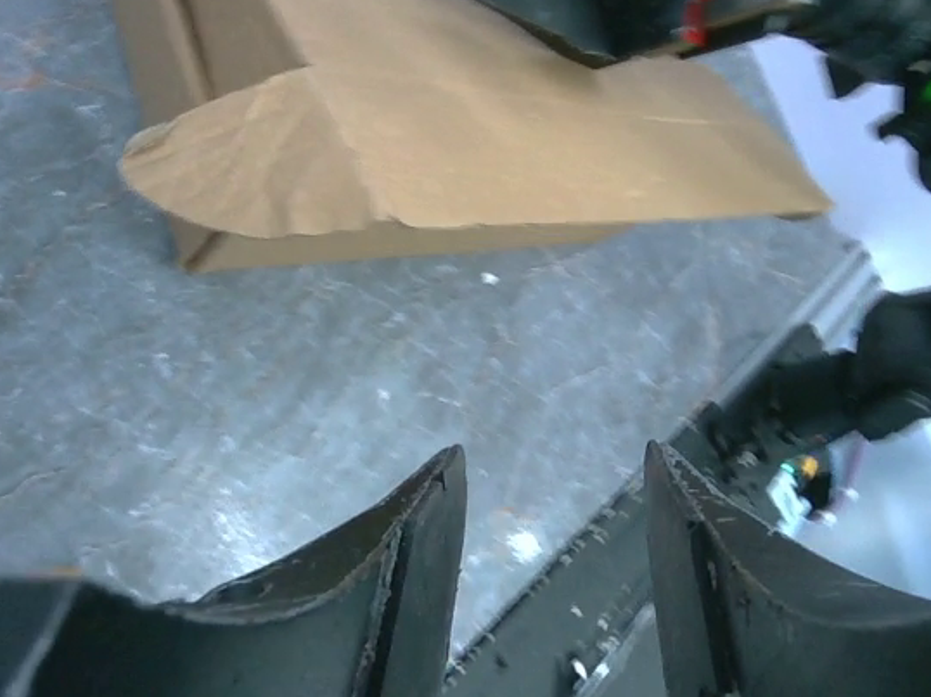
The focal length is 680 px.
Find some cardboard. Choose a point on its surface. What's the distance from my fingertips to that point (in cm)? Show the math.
Where the fingertips would meet: pixel (552, 458), depth ~ 14.9 cm
Cardboard: pixel (346, 108), depth ~ 19.0 cm
Ahead = object depth - fingertip depth = 19.0 - 14.9 = 4.1 cm
Right of the fingertips ~ -5.9 cm
Down from the fingertips ~ -9.3 cm
Total distance = sqrt(ahead**2 + right**2 + down**2) = sqrt(4.1**2 + (-5.9)**2 + (-9.3)**2) = 11.8 cm
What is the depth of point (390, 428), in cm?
32.3
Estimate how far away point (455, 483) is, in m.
0.133
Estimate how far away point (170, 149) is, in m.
0.173
